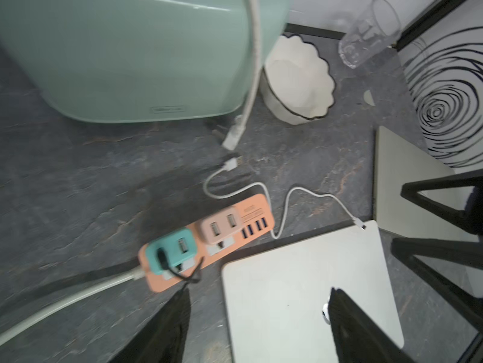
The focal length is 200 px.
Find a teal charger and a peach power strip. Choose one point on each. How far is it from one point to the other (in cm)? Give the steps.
Teal charger: pixel (177, 243), depth ≈ 18.1 cm
Peach power strip: pixel (253, 209), depth ≈ 26.7 cm
Difference in the image plane ≈ 6.9 cm
Depth difference = 26.7 − 18.1 = 8.6 cm
Distance = √(difference in the image plane² + depth difference²) = √(6.9² + 8.6²) = 11.0 cm
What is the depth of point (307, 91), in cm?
37.8
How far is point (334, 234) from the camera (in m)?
0.34
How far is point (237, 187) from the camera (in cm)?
29.6
